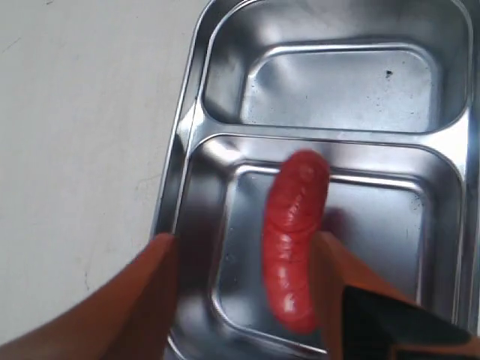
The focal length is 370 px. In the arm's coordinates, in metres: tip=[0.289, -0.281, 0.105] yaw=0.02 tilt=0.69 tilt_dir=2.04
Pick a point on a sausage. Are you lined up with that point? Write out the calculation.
Sausage: at (294, 238)
Spot straight below the gripper: (283, 260)
Error right in the image ≈ 0.005 m
Error up in the image ≈ 0.010 m
Image right, in the arm's axes = (cos(yaw), sin(yaw)) = (cos(0.02), sin(0.02)) = (1.000, 0.020)
Image up, in the arm's axes = (-sin(yaw), cos(yaw)) = (-0.020, 1.000)
Move = error right · image right + error up · image up = 0.005 · (1.000, 0.020) + 0.010 · (-0.020, 1.000) = (0.005, 0.010) m
Goal = tip + move = (0.289, -0.281) + (0.005, 0.010) = (0.294, -0.271) m
Distance to move = √(0.005² + 0.010²) = 0.011 m
Lined up (within 0.02 m)? 0.011 < 0.02, so yes
